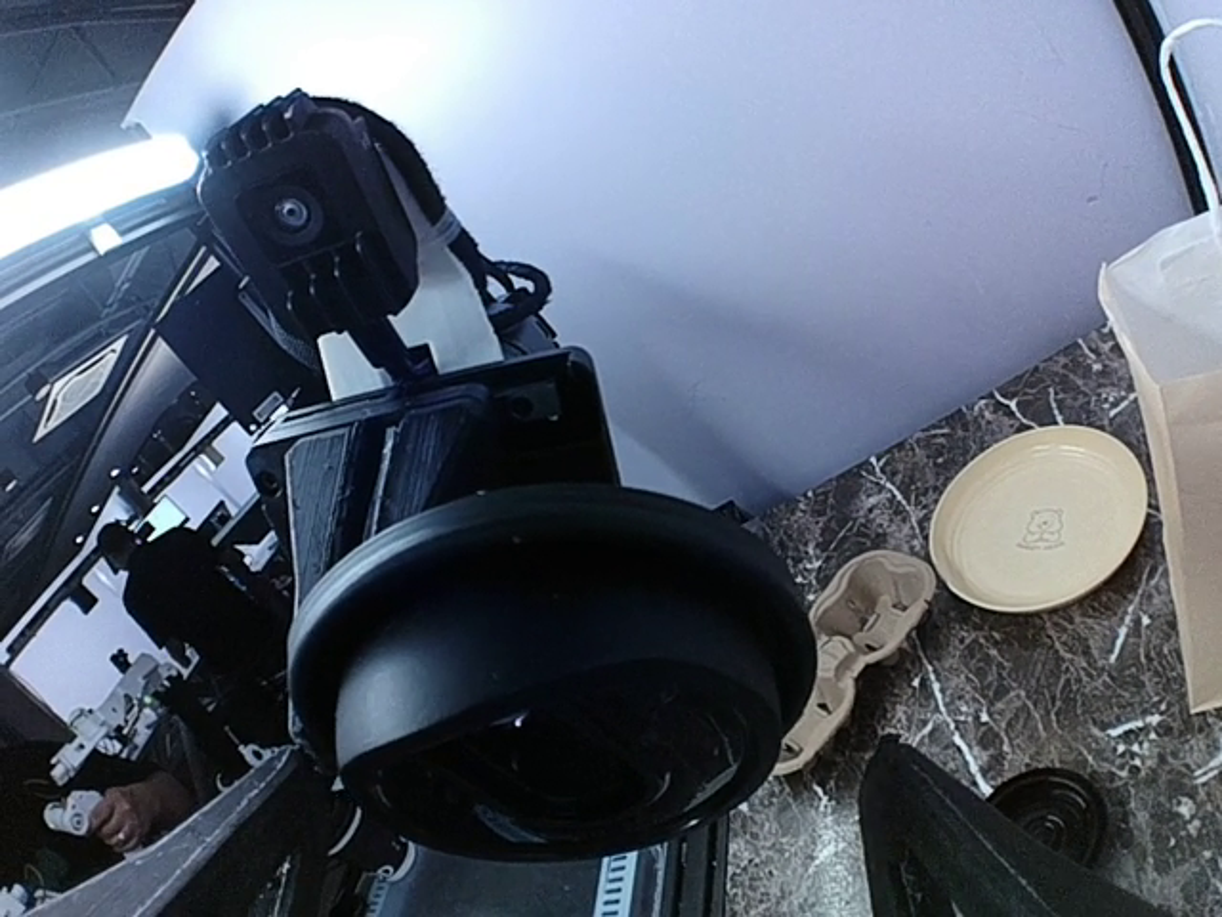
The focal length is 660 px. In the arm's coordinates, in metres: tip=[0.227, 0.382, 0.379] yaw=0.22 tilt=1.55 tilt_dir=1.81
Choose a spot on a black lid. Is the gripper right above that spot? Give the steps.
Black lid: pixel (1054, 803)
Where the gripper would land: (595, 792)
Error right in the picture ≈ 0.087 m
Error up in the picture ≈ 0.108 m
Picture right, in the arm's axes = (cos(yaw), sin(yaw)) = (cos(0.22), sin(0.22)) = (0.976, 0.218)
Picture up, in the arm's axes = (-sin(yaw), cos(yaw)) = (-0.218, 0.976)
Move = error right · picture right + error up · picture up = 0.087 · (0.976, 0.218) + 0.108 · (-0.218, 0.976) = (0.061, 0.124) m
Goal = tip + move = (0.227, 0.382) + (0.061, 0.124) = (0.288, 0.506) m
Length of the move = √(0.061² + 0.124²) = 0.138 m
Lined up (within 0.02 m)? 0.138 ≥ 0.02, so no
